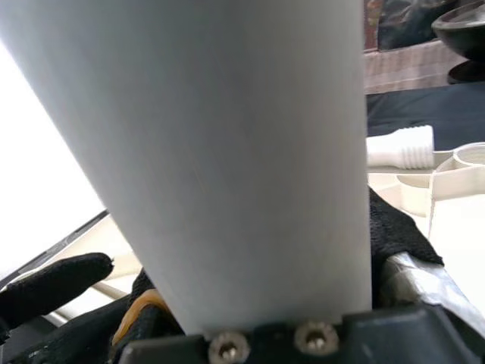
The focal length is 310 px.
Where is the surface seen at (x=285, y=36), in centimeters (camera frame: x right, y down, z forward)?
(0.6, -1.9, 4.0)

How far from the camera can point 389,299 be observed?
0.067 meters

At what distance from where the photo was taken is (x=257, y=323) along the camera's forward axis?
0.215 feet

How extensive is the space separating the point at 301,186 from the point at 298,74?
0.018m

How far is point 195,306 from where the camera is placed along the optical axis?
65 millimetres

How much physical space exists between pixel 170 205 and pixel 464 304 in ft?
0.210

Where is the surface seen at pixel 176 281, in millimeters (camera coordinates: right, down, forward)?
(-13, 21, 62)

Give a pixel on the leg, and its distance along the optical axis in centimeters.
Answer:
(227, 151), 4.5 centimeters

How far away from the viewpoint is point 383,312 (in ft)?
0.201

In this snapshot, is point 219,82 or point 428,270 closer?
point 219,82

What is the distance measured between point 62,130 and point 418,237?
0.240 ft

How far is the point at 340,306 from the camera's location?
6.7 centimetres

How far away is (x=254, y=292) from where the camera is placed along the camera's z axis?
60mm

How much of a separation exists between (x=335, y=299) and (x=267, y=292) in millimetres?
16

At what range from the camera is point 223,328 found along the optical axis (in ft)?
0.222

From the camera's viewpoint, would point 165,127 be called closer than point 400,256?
Yes

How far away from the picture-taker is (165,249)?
0.058m

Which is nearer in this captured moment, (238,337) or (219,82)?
(219,82)
